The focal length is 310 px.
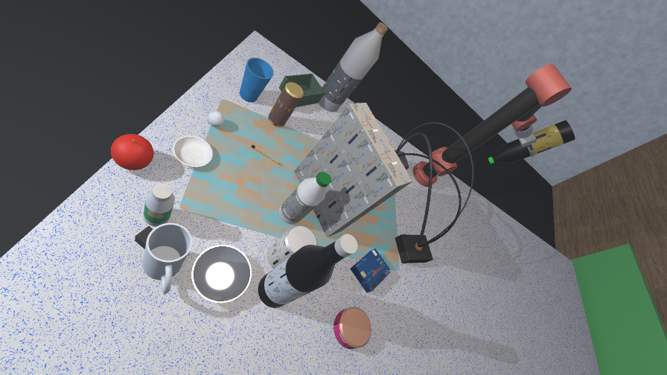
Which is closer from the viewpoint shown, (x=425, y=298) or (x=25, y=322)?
(x=25, y=322)

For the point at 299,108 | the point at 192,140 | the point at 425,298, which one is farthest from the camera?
the point at 299,108

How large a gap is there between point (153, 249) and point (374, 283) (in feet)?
1.64

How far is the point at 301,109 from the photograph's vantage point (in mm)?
1001

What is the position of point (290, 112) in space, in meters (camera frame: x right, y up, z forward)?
(-0.118, 0.206, 0.866)

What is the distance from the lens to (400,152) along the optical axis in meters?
1.08

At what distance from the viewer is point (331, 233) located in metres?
0.80

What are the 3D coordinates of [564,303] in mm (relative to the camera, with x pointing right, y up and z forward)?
(918, -462, 1246)

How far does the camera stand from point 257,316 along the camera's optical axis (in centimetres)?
63.9

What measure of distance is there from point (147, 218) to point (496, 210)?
49.87 inches

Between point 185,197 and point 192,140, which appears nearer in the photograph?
point 185,197

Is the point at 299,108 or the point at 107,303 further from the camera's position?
the point at 299,108

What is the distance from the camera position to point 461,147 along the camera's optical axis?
0.99m

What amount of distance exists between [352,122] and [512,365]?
88.0cm

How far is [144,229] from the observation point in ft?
1.91

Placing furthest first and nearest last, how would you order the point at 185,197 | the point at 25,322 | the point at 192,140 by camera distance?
the point at 192,140, the point at 185,197, the point at 25,322

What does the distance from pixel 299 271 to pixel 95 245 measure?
370 mm

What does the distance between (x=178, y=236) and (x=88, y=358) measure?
21.7 centimetres

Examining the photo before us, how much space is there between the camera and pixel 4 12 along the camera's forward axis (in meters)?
1.48

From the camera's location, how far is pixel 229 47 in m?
2.15

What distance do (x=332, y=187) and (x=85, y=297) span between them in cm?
50.5

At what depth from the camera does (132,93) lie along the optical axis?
5.325 ft

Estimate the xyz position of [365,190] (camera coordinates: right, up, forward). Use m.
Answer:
(0.070, -0.006, 0.674)
